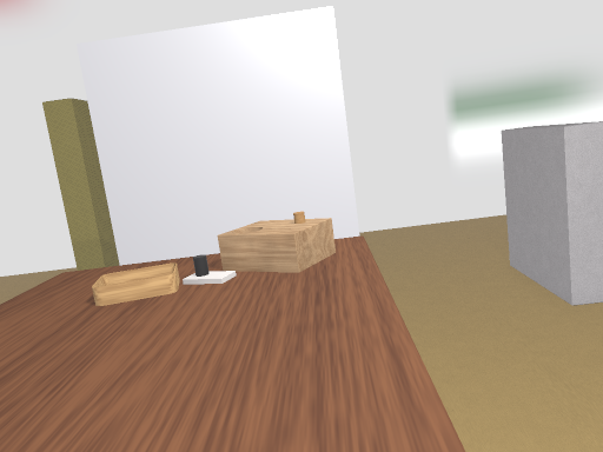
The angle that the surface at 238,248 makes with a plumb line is 0°.
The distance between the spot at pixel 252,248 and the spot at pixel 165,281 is 14.7 cm.
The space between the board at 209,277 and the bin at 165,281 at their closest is 0.7 cm.
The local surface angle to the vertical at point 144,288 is 0°.
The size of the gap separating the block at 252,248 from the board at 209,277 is 2.5 cm.
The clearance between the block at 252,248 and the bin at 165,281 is 7.4 cm.
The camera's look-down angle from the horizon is 9°.
